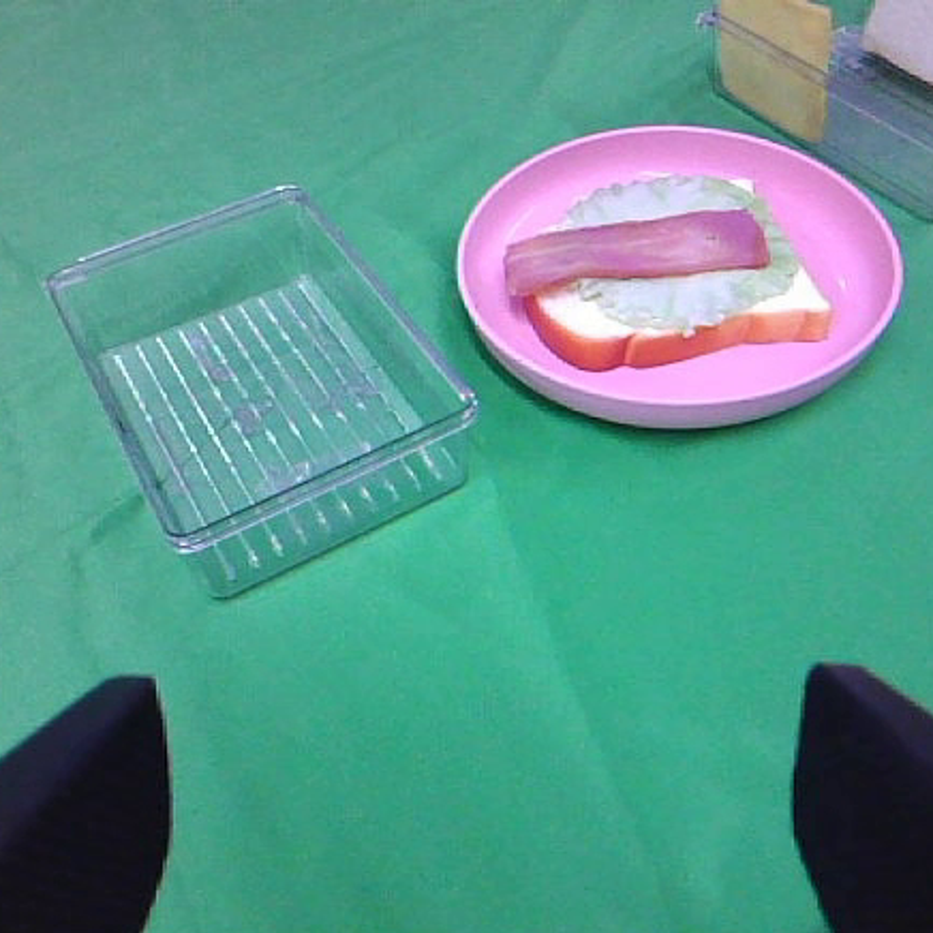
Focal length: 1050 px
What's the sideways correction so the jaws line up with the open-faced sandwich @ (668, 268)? The off-center distance of the open-faced sandwich @ (668, 268) from the gripper centerline is 9.8 centimetres to the right.
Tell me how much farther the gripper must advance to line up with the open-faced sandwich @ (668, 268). The axial distance from the jaws to the open-faced sandwich @ (668, 268) is 40.4 centimetres.
